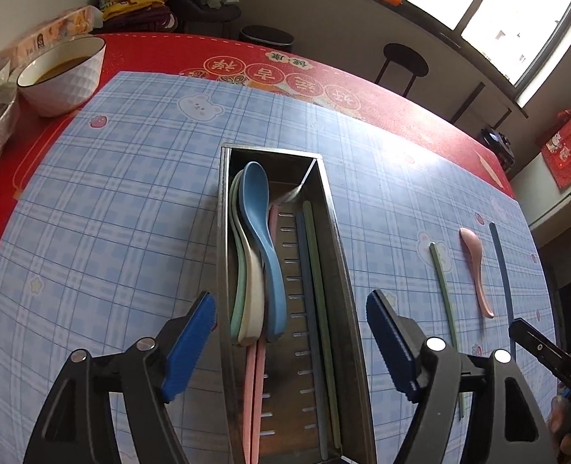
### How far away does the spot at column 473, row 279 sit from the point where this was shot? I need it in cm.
Estimated at 28.4 cm.

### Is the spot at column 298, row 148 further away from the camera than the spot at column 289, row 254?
Yes

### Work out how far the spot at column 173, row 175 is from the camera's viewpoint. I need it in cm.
It's about 23.0 cm away.

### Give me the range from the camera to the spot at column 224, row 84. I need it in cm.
That's 32.8 cm.

